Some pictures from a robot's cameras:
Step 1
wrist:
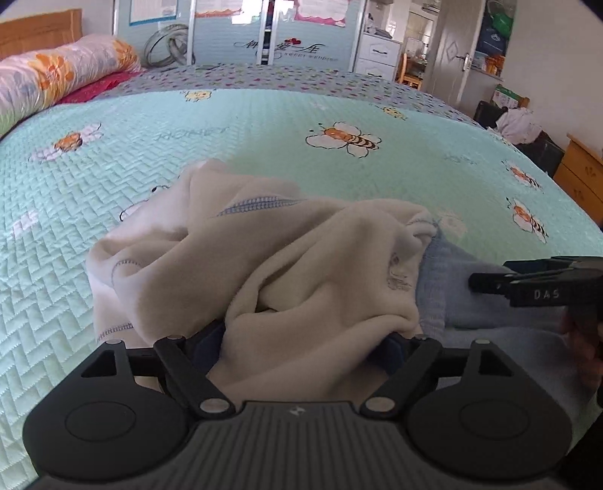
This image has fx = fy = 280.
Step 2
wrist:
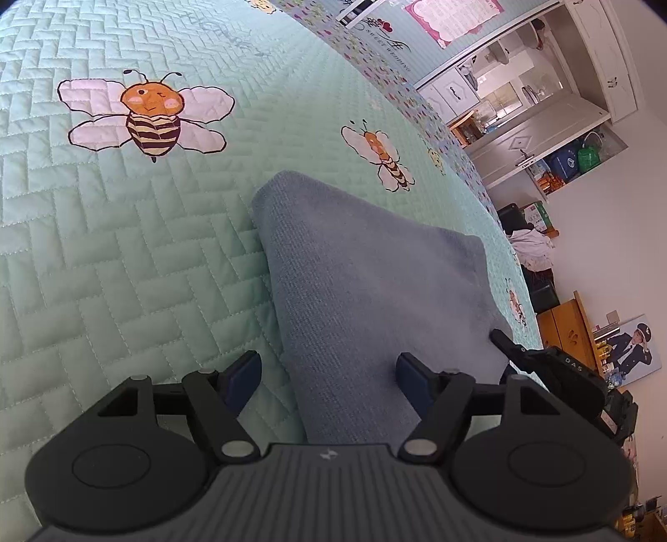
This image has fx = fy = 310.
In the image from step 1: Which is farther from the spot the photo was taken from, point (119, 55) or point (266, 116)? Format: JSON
{"answer": "point (119, 55)"}
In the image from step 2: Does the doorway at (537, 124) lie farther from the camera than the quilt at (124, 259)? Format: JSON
{"answer": true}
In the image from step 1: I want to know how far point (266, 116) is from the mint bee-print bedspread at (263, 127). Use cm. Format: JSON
{"answer_cm": 7.5}
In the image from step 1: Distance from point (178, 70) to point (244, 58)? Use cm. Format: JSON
{"answer_cm": 108.2}
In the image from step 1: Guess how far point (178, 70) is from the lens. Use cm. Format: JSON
{"answer_cm": 103.0}
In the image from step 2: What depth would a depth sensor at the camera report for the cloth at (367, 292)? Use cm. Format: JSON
{"answer_cm": 17.2}
